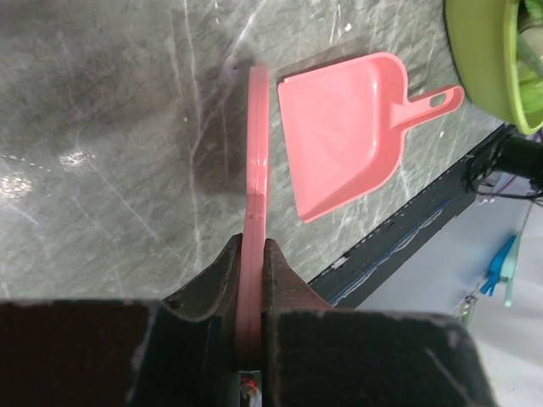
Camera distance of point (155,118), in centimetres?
21.7 cm
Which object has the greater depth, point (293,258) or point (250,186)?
point (293,258)
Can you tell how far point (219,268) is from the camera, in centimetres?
10.2 cm
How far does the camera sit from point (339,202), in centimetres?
34.9 cm
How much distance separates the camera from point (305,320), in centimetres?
3.4 cm
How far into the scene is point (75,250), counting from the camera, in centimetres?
22.0 cm
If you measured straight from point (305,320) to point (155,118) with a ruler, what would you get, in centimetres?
21.1 cm
